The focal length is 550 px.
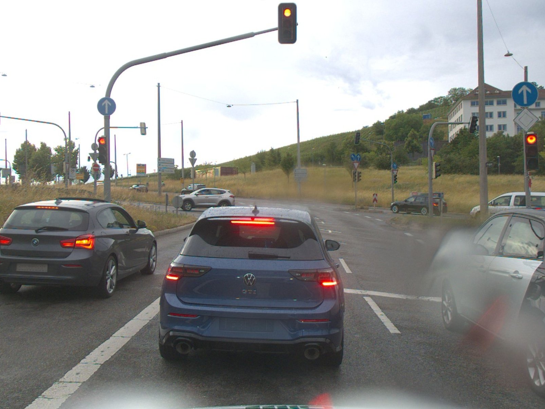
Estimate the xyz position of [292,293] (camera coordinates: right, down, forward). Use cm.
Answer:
(17, 73, 470)

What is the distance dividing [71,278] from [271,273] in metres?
4.12

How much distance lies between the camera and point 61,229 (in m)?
7.94

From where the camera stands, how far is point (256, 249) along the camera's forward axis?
4799mm

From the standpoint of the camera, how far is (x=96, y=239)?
26.5ft

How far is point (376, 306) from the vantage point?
27.5 ft

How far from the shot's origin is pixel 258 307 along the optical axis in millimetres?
4615

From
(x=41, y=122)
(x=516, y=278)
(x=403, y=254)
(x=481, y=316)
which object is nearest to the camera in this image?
(x=516, y=278)

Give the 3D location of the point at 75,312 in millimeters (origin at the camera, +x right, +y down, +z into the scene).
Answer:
(-2699, 1404, 7492)

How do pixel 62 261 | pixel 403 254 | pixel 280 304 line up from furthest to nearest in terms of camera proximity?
1. pixel 403 254
2. pixel 62 261
3. pixel 280 304

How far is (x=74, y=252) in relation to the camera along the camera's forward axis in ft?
25.6

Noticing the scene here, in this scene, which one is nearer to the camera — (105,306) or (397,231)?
(105,306)

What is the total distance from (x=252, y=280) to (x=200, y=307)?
0.49m

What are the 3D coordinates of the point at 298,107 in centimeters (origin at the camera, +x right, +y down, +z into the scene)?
(325, -1145, 6810)

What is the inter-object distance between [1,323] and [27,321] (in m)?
1.01

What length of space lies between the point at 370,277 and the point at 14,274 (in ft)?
23.7

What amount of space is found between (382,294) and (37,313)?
554cm

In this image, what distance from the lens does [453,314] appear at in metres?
7.10

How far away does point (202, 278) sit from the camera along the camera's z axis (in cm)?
471

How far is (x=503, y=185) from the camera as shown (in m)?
66.2

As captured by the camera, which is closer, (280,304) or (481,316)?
(280,304)

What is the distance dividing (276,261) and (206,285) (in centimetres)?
63
